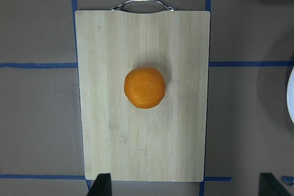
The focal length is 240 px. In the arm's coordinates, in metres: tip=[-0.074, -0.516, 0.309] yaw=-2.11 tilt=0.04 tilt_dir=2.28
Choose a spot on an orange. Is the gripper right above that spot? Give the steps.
Orange: at (144, 87)
Spot straight below the gripper: (174, 98)
Error right in the picture ≈ -0.048 m
Error up in the picture ≈ 0.031 m
Picture right, in the arm's axes = (cos(yaw), sin(yaw)) = (cos(-2.11), sin(-2.11)) = (-0.513, -0.858)
Picture up, in the arm's axes = (-sin(yaw), cos(yaw)) = (0.858, -0.513)
Move = error right · picture right + error up · picture up = -0.048 · (-0.513, -0.858) + 0.031 · (0.858, -0.513) = (0.051, 0.025) m
Goal = tip + move = (-0.074, -0.516) + (0.051, 0.025) = (-0.023, -0.491) m
Length of the move = √(0.051² + 0.025²) = 0.057 m
Lined up (within 0.02 m)? 0.057 ≥ 0.02, so no
